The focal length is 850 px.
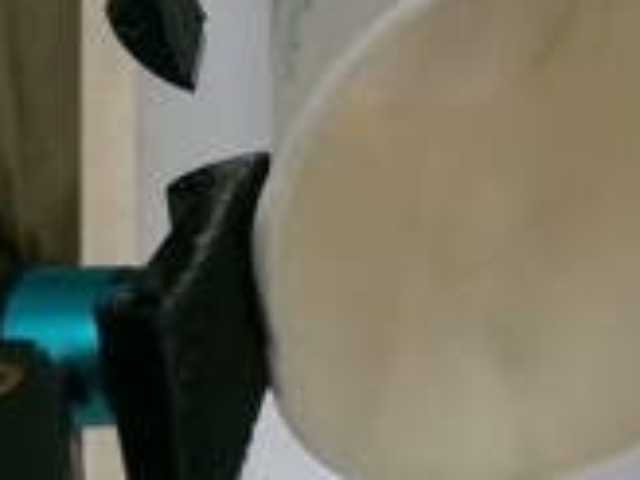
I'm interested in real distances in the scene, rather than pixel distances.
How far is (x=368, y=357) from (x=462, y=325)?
1.9 centimetres

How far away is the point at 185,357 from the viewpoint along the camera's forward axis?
3.04 inches

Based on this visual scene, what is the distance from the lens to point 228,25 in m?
0.229

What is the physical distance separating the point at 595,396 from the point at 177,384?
0.194 feet

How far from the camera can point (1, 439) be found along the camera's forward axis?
0.217ft

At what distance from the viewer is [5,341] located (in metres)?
0.079

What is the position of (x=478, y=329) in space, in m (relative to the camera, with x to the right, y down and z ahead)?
(0.023, 0.013, 0.121)

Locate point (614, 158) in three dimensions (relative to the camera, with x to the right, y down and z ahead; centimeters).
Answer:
(4.2, -1.2, 11.8)

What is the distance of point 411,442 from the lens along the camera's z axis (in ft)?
0.337

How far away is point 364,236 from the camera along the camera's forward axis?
0.131 metres

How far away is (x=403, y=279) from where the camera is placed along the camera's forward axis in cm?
12.7

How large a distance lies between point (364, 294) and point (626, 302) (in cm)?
3.6

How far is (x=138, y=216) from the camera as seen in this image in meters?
0.222

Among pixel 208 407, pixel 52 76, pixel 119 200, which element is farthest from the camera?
pixel 52 76

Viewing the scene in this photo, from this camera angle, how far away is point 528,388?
11.2cm

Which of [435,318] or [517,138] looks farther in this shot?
[517,138]

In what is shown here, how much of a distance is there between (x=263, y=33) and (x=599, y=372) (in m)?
0.148

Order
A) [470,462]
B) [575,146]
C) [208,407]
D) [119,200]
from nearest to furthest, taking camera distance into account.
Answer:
[208,407], [470,462], [575,146], [119,200]

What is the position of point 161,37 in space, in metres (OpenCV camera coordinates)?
(-0.021, -0.028, 0.124)

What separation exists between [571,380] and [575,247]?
0.071ft

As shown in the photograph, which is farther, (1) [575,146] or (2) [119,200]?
(2) [119,200]
